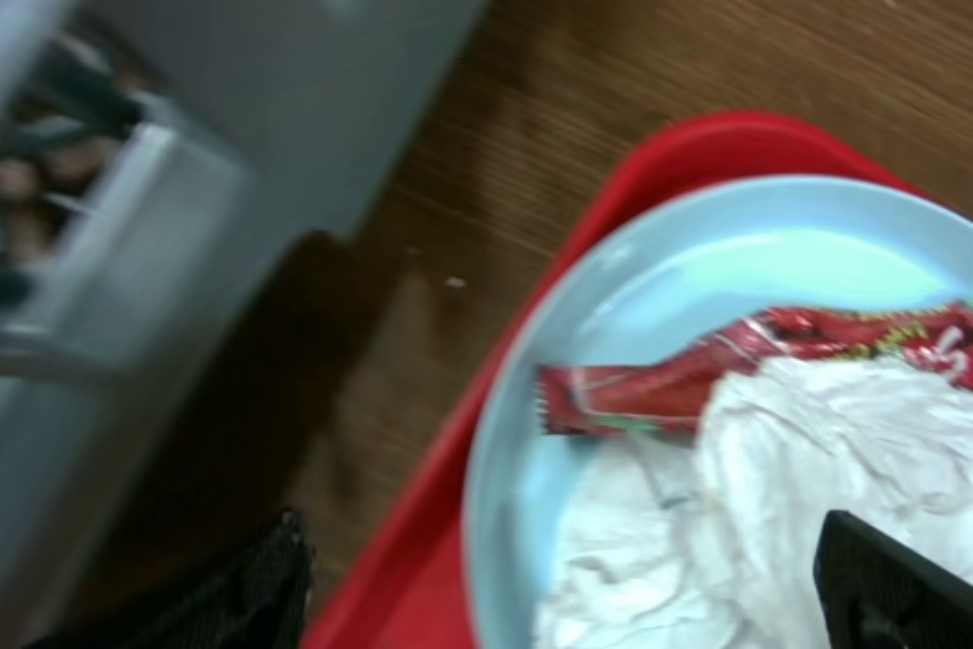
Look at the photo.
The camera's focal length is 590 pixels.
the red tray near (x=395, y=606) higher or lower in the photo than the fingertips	Lower
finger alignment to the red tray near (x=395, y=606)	Left 0.05 meters; down 0.07 meters
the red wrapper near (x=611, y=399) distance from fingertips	0.07 meters
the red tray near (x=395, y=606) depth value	0.16 meters
